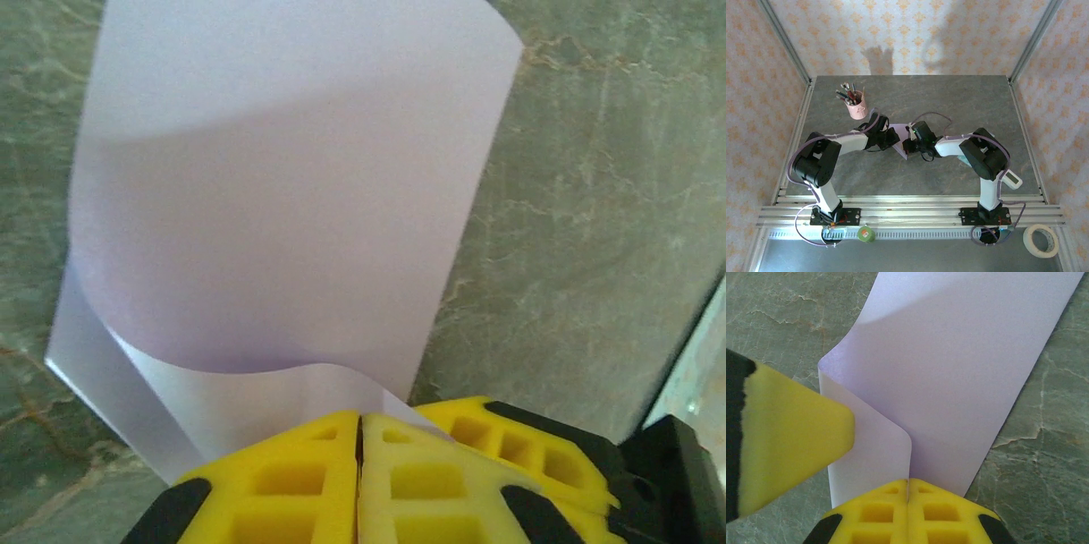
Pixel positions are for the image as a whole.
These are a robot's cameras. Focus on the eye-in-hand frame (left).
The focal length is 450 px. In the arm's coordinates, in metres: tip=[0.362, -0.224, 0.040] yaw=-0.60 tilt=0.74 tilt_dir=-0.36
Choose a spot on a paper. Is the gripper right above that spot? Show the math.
Paper: at (285, 193)
Spot straight below the gripper: (301, 393)
Error right in the picture ≈ 0.001 m
Error up in the picture ≈ 0.049 m
Picture right, in the arm's axes = (cos(yaw), sin(yaw)) = (cos(-0.60), sin(-0.60)) = (0.825, -0.565)
Picture up, in the arm's axes = (-sin(yaw), cos(yaw)) = (0.565, 0.825)
Move = error right * picture right + error up * picture up = 0.001 * (0.825, -0.565) + 0.049 * (0.565, 0.825) = (0.029, 0.040) m
Target = tip + move = (0.362, -0.224) + (0.029, 0.040) = (0.391, -0.184) m
Distance to move = sqrt(0.029^2 + 0.040^2) = 0.049 m
Lined up (within 0.02 m)? 0.049 >= 0.02, so no
